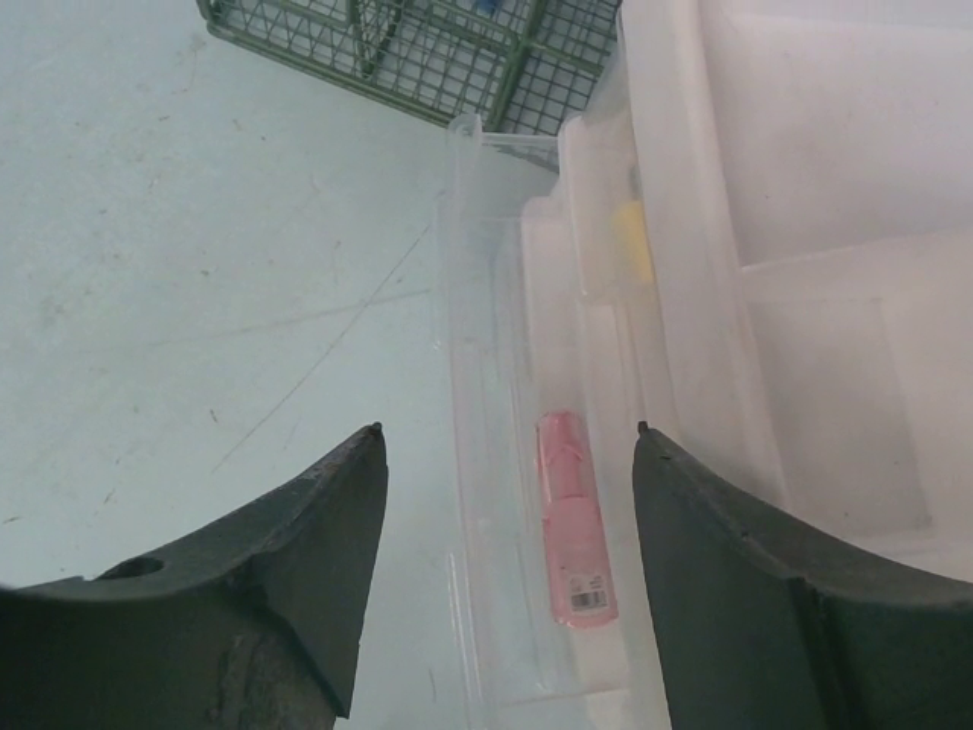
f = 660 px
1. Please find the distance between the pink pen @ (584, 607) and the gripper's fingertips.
about 0.126 m
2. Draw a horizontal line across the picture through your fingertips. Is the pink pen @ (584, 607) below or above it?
below
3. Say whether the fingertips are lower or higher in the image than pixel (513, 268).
lower
